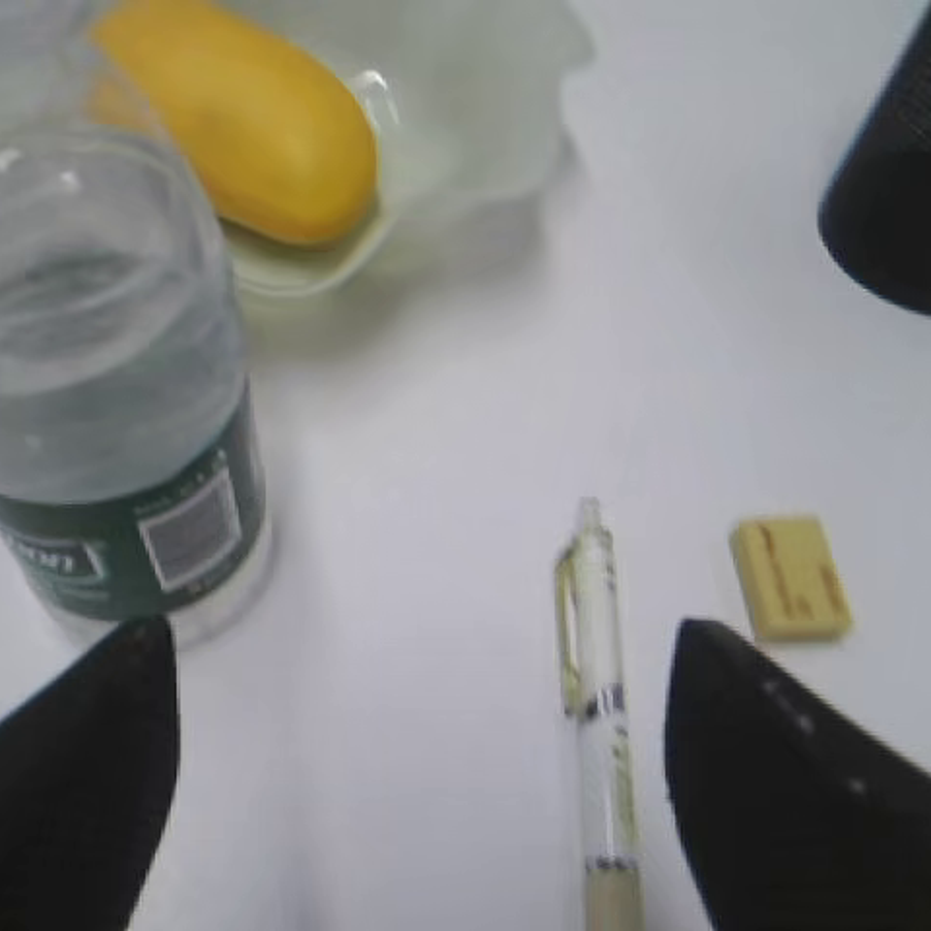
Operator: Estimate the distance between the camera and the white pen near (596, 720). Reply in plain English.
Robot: Depth: 21.9 centimetres.
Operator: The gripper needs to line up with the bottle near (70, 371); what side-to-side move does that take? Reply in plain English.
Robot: 5.4 centimetres left.
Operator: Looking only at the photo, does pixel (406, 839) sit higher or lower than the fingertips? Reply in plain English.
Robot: In the photo, pixel (406, 839) appears lower than the fingertips.
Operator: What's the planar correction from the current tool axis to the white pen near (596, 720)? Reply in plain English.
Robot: The offset is 4.3 centimetres right and 6.8 centimetres down.
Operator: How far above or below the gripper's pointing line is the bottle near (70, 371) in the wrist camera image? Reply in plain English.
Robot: Shift 2.7 centimetres up to line up.
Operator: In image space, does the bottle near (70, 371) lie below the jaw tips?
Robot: No.
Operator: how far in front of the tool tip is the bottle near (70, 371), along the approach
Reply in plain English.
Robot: 4.3 centimetres forward.
